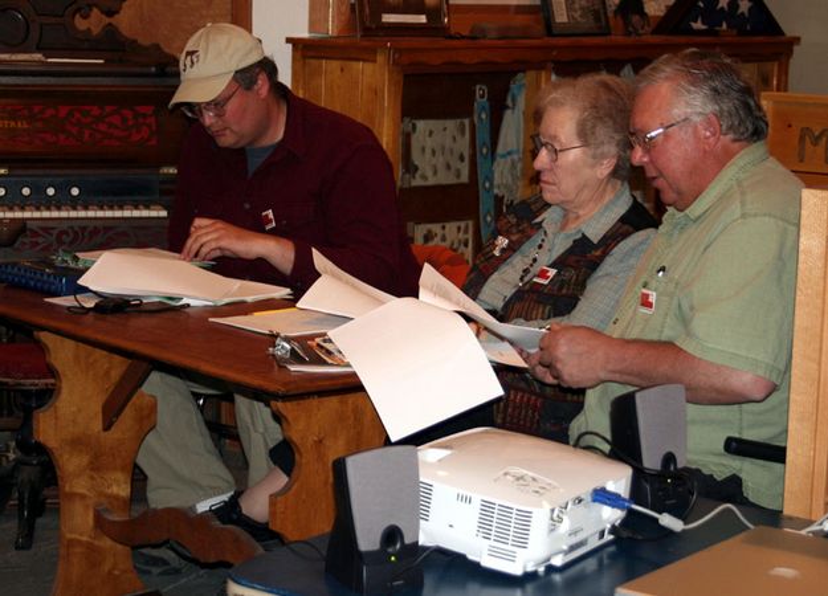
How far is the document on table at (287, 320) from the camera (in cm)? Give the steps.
Opposite edges: (209, 319), (349, 319)
Physical size ≈ 27.7 cm
Size in pixels = 349 - 209 = 140 px
Focal length ≈ 1310 px
Distance = focal length × physical size / size in pixels = 1310 × 27.7 / 140 = 259.2 cm
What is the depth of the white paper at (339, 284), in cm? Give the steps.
Opposite edges: (311, 249), (395, 299)
Physical size ≈ 18.4 cm
Size in pixels = √((395 - 311)² + (299 - 249)²) = 98 px
Distance = focal length × physical size / size in pixels = 1310 × 18.4 / 98 = 246.0 cm
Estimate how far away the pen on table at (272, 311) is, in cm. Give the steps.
Opposite edges: (247, 315), (298, 309)
Physical size ≈ 10.6 cm
Size in pixels = √((298 - 247)² + (315 - 309)²) = 51 px
Distance = focal length × physical size / size in pixels = 1310 × 10.6 / 51 = 272.3 cm
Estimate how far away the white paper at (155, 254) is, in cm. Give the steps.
Opposite edges: (74, 253), (213, 261)
Physical size ≈ 32.3 cm
Size in pixels = √((213 - 74)² + (261 - 253)²) = 139 px
Distance = focal length × physical size / size in pixels = 1310 × 32.3 / 139 = 304.4 cm
